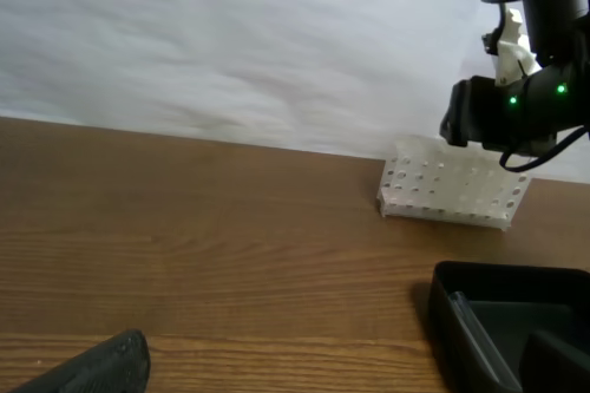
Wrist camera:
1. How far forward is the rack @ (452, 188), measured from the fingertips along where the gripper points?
38.0 centimeters
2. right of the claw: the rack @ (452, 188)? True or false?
true
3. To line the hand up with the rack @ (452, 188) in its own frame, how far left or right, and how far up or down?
right by 14.1 centimeters; down by 11.1 centimeters
